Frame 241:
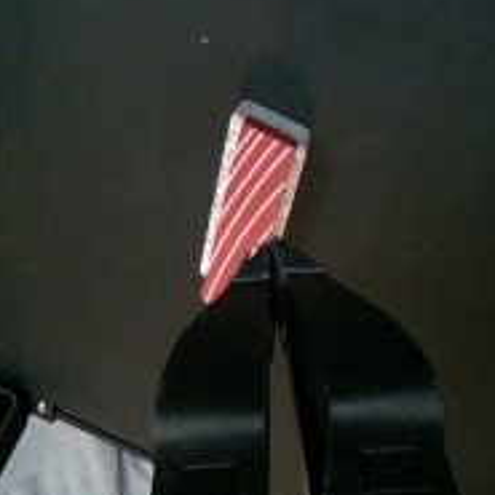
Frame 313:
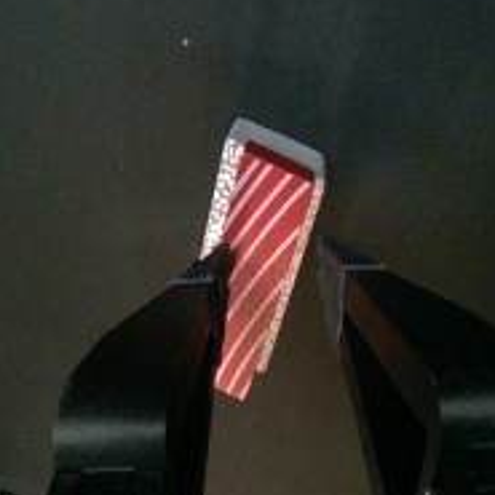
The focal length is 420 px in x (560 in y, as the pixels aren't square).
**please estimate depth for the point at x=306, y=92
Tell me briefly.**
I'd estimate 16 centimeters.

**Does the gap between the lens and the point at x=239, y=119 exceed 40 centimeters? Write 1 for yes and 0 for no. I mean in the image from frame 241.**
0

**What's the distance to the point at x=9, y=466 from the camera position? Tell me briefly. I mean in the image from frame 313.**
30 centimeters.

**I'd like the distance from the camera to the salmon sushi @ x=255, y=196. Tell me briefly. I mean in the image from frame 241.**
I'd say 22 centimeters.

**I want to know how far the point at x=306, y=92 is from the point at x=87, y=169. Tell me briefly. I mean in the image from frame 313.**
10 centimeters

